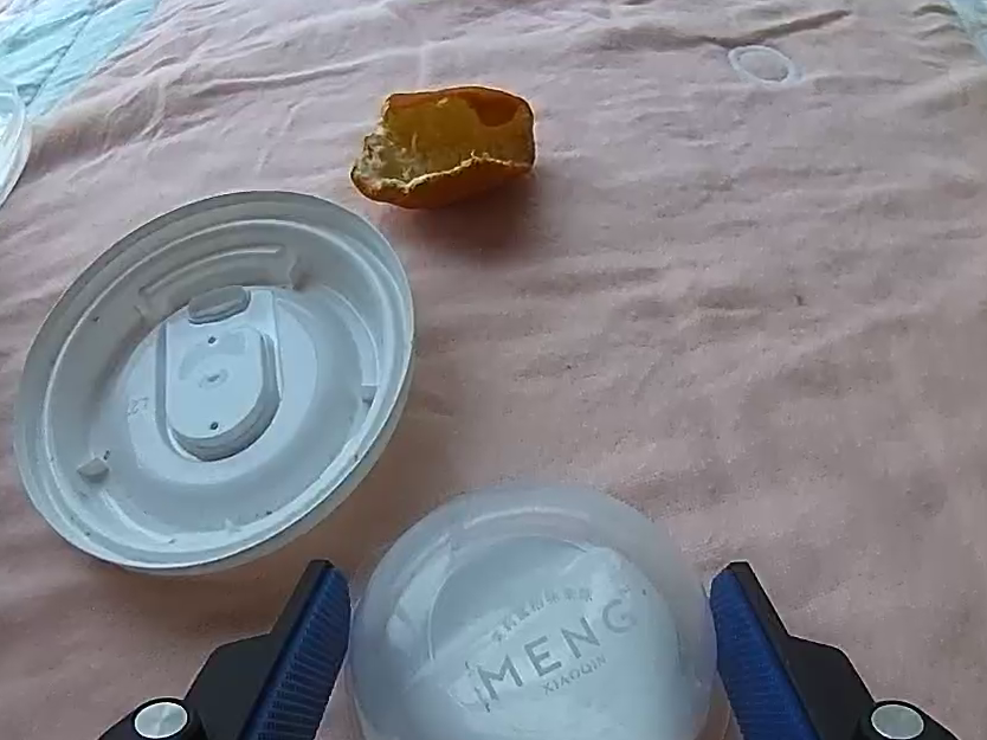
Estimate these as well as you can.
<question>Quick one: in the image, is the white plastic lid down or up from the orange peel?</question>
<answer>down</answer>
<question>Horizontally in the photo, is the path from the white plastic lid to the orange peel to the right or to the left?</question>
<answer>right</answer>
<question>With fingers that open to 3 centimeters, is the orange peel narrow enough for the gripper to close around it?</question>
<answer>no</answer>
